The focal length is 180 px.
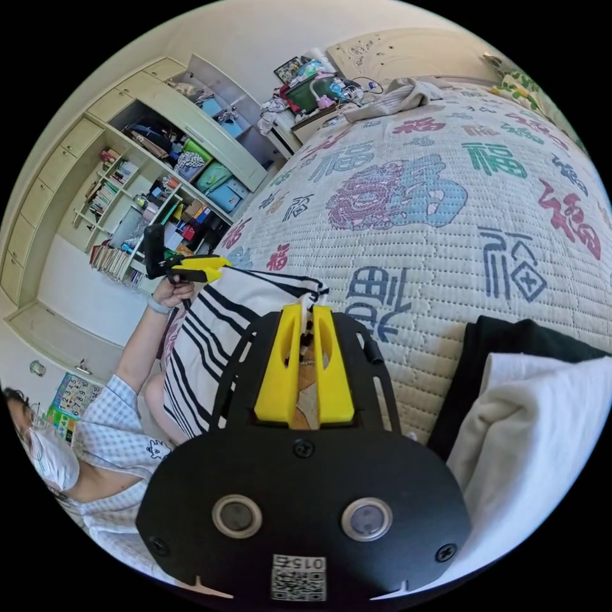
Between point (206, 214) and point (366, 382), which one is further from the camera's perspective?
point (206, 214)

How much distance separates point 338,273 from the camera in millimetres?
204

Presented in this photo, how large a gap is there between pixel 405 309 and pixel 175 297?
423 mm

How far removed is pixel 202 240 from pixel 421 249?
2.517 metres

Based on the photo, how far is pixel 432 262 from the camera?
137mm

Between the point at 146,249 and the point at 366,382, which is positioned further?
the point at 146,249

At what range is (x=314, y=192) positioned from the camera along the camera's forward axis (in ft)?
1.022

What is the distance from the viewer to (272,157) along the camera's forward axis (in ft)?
6.757

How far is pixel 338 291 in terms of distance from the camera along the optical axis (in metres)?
0.195

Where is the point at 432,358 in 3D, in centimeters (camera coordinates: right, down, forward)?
(9.8, 3.8, 11.4)

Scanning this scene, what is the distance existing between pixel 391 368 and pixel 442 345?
0.045m

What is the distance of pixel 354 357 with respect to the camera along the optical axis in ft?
0.259

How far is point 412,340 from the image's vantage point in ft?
0.421

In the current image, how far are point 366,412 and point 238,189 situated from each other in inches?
100.00

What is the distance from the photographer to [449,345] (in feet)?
0.354

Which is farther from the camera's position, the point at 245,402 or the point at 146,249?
the point at 146,249

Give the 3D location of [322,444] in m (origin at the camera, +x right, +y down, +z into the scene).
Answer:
(0.005, 0.041, 0.045)

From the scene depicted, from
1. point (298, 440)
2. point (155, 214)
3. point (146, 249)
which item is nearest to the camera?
point (298, 440)

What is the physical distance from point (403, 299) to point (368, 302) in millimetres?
34

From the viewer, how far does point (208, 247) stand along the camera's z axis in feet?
7.202

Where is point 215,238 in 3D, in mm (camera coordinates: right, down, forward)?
(-1051, -832, 1875)

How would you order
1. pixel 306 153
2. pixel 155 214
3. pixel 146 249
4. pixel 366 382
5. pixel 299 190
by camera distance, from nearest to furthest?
pixel 366 382 < pixel 146 249 < pixel 299 190 < pixel 306 153 < pixel 155 214

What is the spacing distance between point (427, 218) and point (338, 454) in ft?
0.712
